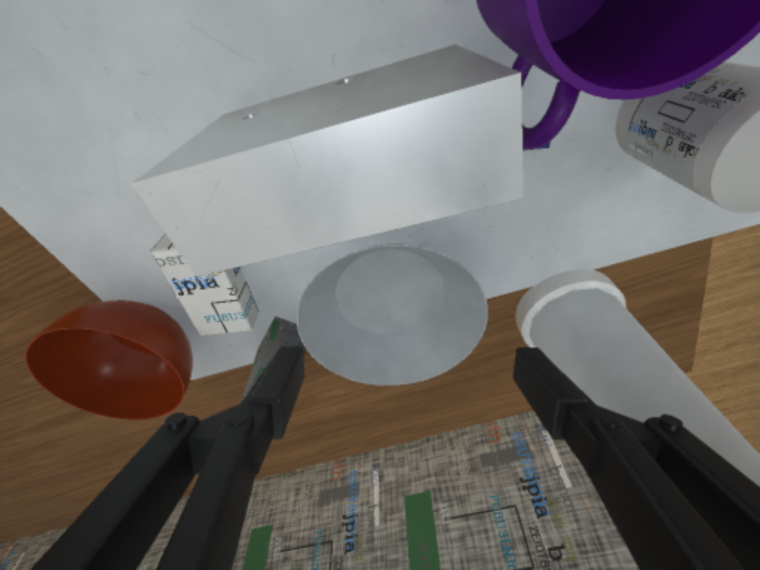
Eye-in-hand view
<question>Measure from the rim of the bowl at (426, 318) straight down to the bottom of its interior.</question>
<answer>38 millimeters.</answer>
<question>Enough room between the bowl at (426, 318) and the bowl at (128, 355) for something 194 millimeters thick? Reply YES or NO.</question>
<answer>NO.</answer>
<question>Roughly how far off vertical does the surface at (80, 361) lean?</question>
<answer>23°.</answer>
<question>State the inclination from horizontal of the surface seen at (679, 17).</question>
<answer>86°.</answer>
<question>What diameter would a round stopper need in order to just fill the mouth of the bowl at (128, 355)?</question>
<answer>113 millimeters.</answer>
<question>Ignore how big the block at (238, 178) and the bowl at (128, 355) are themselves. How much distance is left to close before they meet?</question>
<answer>136 millimeters.</answer>
